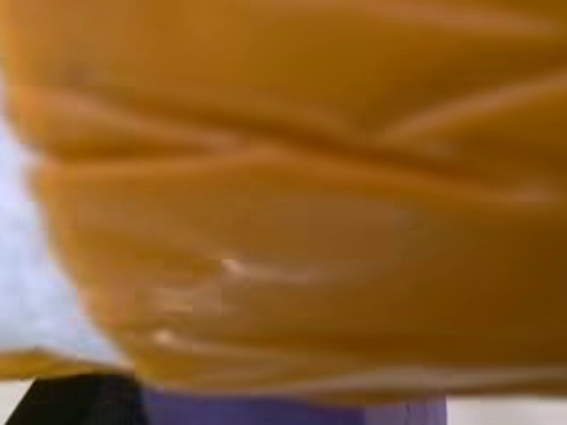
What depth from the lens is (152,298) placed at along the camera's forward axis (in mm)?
54

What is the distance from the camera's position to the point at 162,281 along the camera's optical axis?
5.4 cm

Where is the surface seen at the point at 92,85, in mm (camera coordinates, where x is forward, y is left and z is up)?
(48, 12, 8)

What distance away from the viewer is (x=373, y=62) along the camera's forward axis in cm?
4.5

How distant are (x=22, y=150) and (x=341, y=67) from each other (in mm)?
22

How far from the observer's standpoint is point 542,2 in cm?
4.2

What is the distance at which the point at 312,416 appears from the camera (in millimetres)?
68

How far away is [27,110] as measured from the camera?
4.9 centimetres

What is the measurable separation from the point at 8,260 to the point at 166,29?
0.02 m

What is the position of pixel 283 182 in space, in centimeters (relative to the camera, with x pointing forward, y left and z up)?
(4.8, 0.0, 0.2)

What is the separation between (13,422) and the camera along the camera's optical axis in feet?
0.24

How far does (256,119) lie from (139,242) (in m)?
0.01

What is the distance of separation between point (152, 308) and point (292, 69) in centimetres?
2.1

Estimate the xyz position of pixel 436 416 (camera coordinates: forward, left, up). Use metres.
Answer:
(0.106, -0.024, -0.032)

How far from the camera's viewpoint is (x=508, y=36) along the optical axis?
43 millimetres

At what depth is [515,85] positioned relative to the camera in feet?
0.14
